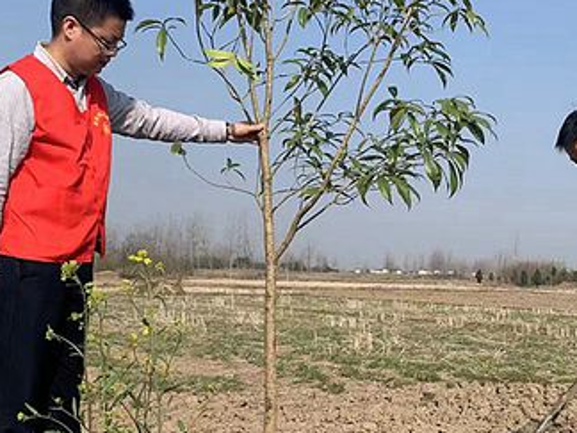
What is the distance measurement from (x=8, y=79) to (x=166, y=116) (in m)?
0.71

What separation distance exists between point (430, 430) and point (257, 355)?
21.6 feet

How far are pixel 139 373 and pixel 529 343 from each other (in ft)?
44.9

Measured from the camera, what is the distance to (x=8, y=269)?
346cm

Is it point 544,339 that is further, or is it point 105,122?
point 544,339

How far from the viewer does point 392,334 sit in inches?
675

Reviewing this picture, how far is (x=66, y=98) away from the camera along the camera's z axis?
359 centimetres

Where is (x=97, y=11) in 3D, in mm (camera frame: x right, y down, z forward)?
(-756, -817, 3515)

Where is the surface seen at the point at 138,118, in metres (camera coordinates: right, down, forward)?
(-0.67, -0.44, 3.96)

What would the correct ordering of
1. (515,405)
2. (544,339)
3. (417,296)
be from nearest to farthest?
(515,405), (544,339), (417,296)

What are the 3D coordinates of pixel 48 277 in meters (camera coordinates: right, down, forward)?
(-0.92, 0.23, 3.50)

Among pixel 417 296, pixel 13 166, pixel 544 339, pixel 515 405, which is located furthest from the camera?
pixel 417 296

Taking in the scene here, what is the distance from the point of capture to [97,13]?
3.52 metres

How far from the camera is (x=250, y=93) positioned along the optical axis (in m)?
3.62

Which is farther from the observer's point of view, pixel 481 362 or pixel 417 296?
pixel 417 296

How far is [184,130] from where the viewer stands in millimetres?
3883

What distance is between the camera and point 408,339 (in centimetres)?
1596

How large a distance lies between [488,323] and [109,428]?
64.2 ft

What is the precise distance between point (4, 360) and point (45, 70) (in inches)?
45.1

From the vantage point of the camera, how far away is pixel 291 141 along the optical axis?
3.64 meters

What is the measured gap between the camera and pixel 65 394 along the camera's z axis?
147 inches

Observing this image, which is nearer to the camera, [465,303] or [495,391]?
[495,391]

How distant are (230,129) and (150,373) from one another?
151cm
